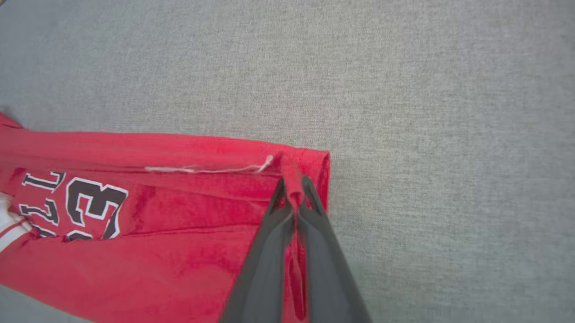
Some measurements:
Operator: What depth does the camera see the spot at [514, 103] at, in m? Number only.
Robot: 0.124
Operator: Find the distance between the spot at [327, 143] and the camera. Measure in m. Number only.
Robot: 0.146
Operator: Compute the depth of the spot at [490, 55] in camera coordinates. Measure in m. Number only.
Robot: 0.132
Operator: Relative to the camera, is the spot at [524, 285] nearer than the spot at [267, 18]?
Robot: yes
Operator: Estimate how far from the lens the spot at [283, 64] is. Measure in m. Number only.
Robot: 0.164
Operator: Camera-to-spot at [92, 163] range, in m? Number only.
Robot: 0.176
